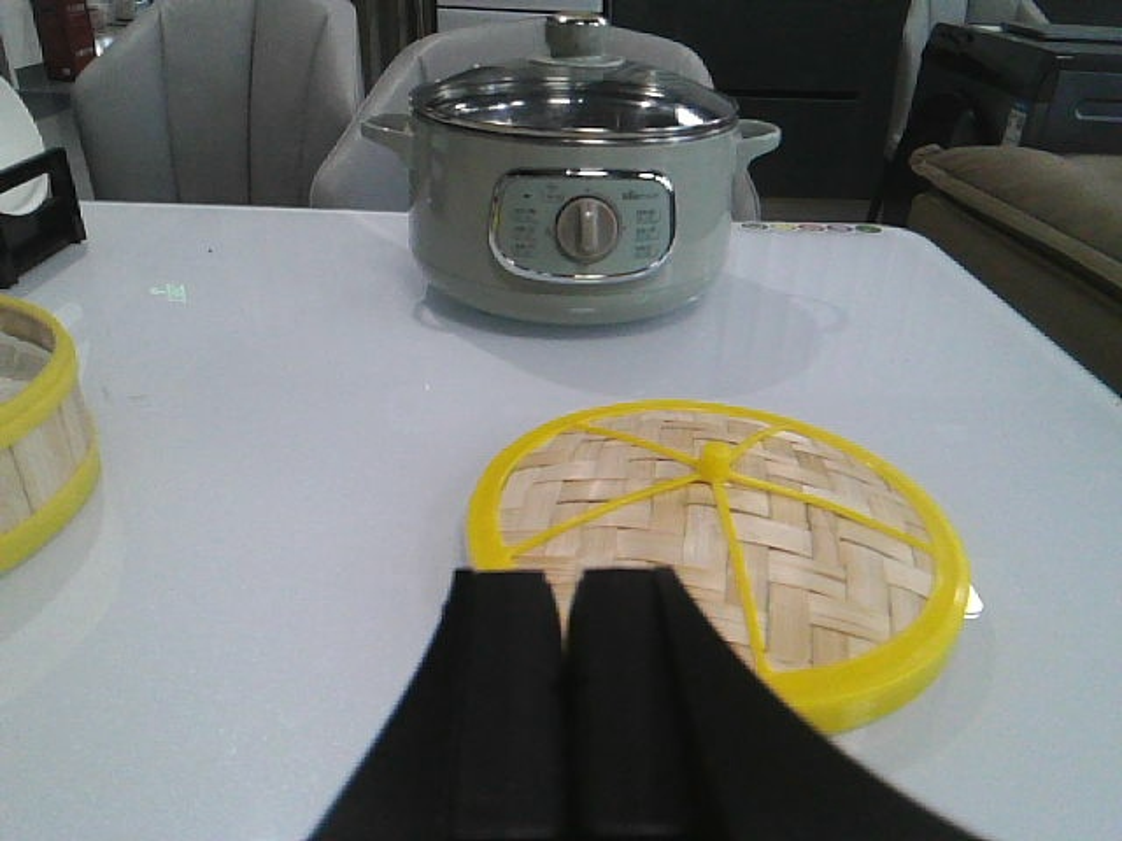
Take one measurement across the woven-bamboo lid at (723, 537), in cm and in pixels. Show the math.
Physical size ≈ 21.3 cm
Endpoints: (509, 448), (955, 634)
Size in the image = √((955 - 509)² + (634 - 448)²) = 483 px
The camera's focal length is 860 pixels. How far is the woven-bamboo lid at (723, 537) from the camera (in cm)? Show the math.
Depth = focal length × physical size / size in the image = 860 × 21.3 / 483 = 37.9 cm
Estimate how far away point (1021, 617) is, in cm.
37.2
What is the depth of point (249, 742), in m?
0.30
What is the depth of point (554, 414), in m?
0.51
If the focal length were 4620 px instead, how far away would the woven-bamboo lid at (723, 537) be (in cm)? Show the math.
Depth = focal length × physical size / size in the image = 4620 × 21.3 / 483 = 203.7 cm
